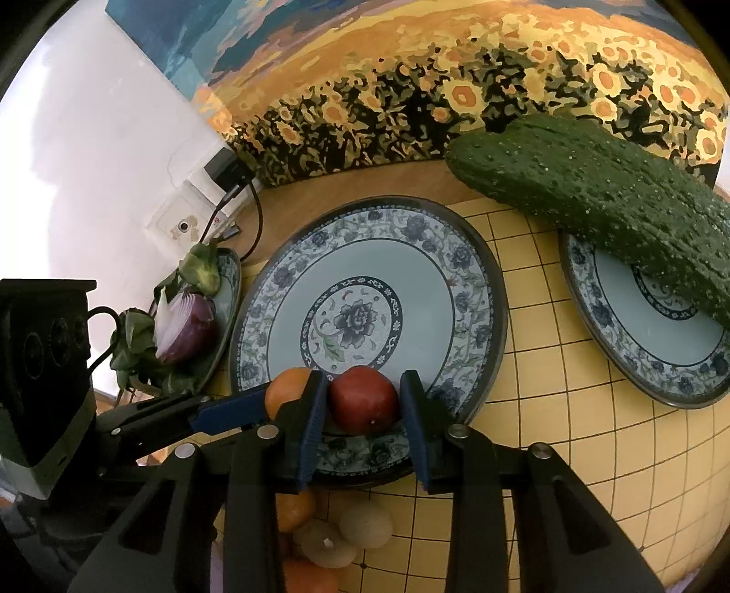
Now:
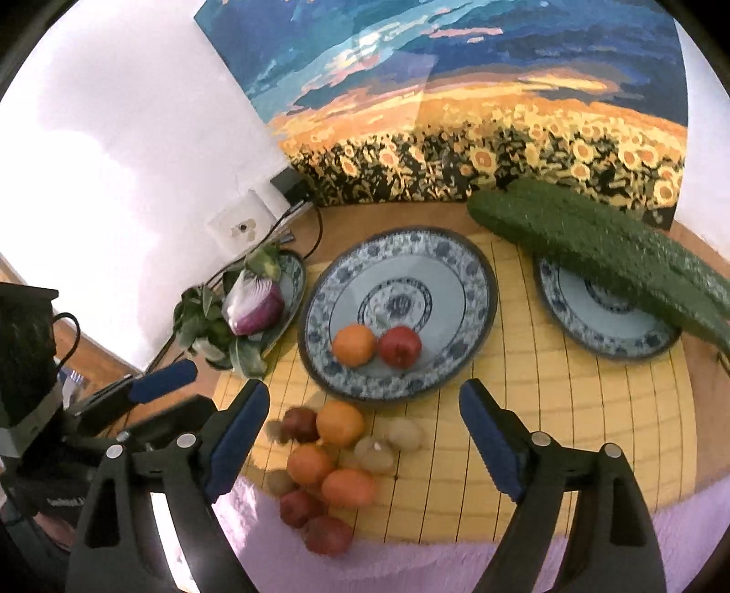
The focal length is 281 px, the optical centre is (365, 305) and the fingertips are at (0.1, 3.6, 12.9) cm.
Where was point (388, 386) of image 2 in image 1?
[340, 453]
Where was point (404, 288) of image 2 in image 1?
[361, 293]
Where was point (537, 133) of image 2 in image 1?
[539, 54]
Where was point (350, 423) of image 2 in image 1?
[296, 503]
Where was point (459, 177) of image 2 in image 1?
[432, 125]
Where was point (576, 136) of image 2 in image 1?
[595, 58]
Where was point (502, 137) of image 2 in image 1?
[488, 61]
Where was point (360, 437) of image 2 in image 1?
[312, 519]
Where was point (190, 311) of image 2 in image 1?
[121, 342]
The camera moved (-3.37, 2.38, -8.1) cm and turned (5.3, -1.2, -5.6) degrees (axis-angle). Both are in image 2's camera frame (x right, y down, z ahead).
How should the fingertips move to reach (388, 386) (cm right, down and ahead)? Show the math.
Match in image 1: (340, 453)
Lens distortion: too large to triangulate
Depth by eye ≈ 20.0 cm
Right of the camera = (x − centre x) × depth / focal length = (388 − 365) × 20.0 / 281 = 1.6 cm
Down from the camera = (y − centre y) × depth / focal length = (386 − 305) × 20.0 / 281 = 5.8 cm
From the fingertips = (right, down, depth) − fingertips = (1.6, 5.8, 20.0) − (0.1, 3.6, 12.9) = (1.5, 2.2, 7.1) cm
Between the fingers? no
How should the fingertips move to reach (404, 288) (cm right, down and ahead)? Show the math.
Match in image 1: (361, 293)
Lens distortion: small
Without the rotation = (361, 293) rotated by (-5.3, 1.2, 5.6) degrees = (367, 319)
Parallax in x = 367 − 404 = -37 px
Pixels from centre = 367 − 365 = 2 px
Depth = (focal length × move right − pixels from centre × move ahead) / parallax = (281 × (-3.37) − 2 × (-8.1)) / (-37) = (-946.97 − (-16.2)) / (-37) = -930.77 / (-37) = 25.2 cm
Right of the camera = (x − centre x) × depth / focal length = (404 − 365) × 25.2 / 281 = 3.5 cm
Down from the camera = (y − centre y) × depth / focal length = (288 − 305) × 25.2 / 281 = -1.5 cm
From the fingertips = (right, down, depth) − fingertips = (3.5, -1.5, 25.2) − (0.1, 3.6, 12.9) = (3.4, -5.1, 12.3) cm
Between the fingers? no
